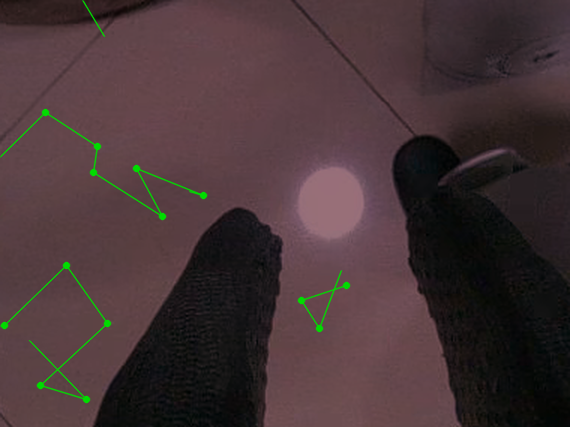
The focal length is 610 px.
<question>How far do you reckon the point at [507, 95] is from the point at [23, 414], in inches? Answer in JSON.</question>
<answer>{"value_in": 25.3}</answer>
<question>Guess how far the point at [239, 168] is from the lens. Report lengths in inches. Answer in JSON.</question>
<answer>{"value_in": 24.8}</answer>
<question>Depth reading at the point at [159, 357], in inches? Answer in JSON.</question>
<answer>{"value_in": 2.6}</answer>
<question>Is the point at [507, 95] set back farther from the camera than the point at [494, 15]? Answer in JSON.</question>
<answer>{"value": true}</answer>
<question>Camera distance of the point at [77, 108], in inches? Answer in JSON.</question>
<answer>{"value_in": 25.3}</answer>
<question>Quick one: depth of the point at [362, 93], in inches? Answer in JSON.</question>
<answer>{"value_in": 23.7}</answer>
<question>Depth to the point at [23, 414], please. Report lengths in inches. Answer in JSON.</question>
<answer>{"value_in": 28.0}</answer>
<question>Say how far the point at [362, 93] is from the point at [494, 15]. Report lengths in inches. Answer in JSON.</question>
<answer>{"value_in": 7.5}</answer>
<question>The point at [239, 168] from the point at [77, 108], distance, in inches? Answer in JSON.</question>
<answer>{"value_in": 7.3}</answer>
